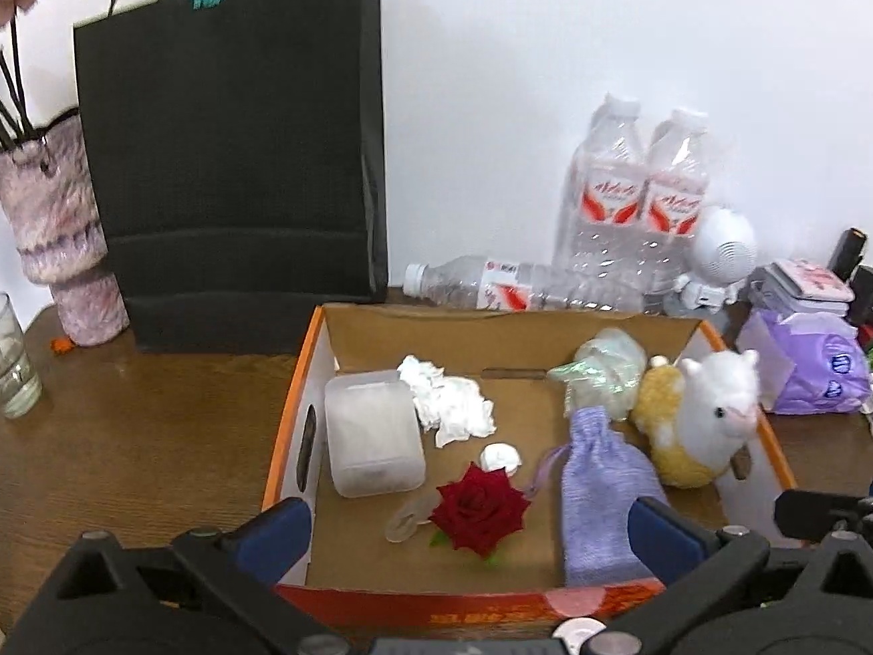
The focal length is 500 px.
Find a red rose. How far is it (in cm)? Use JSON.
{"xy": [482, 508], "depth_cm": 30.2}
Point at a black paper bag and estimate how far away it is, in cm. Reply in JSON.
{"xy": [233, 125], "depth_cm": 29.1}
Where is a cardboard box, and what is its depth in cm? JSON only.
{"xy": [515, 357], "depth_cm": 41.4}
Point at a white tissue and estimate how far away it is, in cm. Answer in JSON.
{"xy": [452, 405], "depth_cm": 35.9}
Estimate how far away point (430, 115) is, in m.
0.403
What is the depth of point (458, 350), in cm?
40.5
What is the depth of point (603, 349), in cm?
36.2
